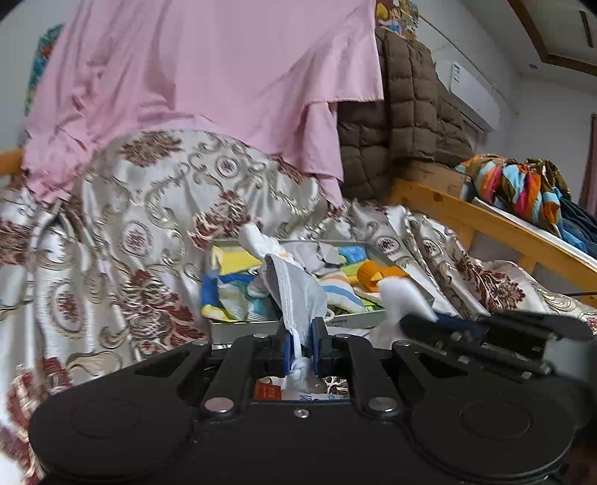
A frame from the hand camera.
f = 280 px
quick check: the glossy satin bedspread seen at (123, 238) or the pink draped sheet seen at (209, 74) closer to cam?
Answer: For the glossy satin bedspread seen at (123, 238) versus the pink draped sheet seen at (209, 74), closer to the camera is the glossy satin bedspread.
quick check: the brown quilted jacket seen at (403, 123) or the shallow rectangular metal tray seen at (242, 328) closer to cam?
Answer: For the brown quilted jacket seen at (403, 123) versus the shallow rectangular metal tray seen at (242, 328), closer to the camera is the shallow rectangular metal tray.
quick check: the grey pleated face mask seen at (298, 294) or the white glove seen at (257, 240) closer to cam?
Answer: For the grey pleated face mask seen at (298, 294) versus the white glove seen at (257, 240), closer to the camera is the grey pleated face mask.
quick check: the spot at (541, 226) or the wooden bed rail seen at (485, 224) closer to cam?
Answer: For the spot at (541, 226) versus the wooden bed rail seen at (485, 224), closer to the camera is the spot at (541, 226).
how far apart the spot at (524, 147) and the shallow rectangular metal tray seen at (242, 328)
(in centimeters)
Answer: The real-world distance between the spot at (524, 147) and the shallow rectangular metal tray seen at (242, 328) is approximately 321.7 cm.
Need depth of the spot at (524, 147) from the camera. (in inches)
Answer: Looking through the camera, the spot at (524, 147) is about 81.1 in away.
